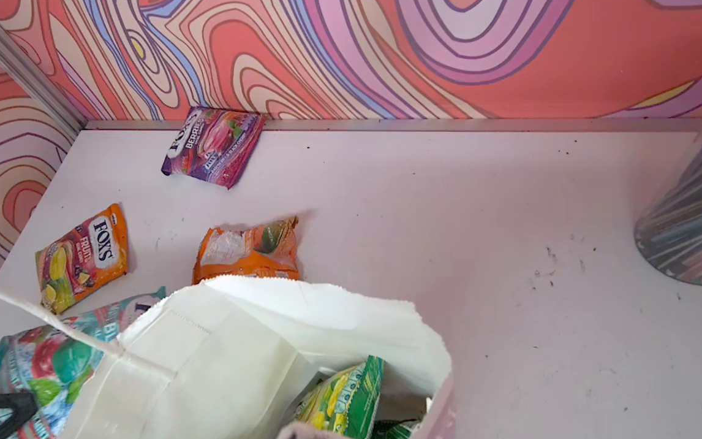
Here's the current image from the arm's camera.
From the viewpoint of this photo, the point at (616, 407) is 39.4 cm away.
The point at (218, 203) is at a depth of 58.8 cm.
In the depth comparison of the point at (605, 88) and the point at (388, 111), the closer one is the point at (605, 88).
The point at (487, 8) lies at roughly 48.3 cm from the camera.
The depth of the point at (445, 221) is 51.1 cm.
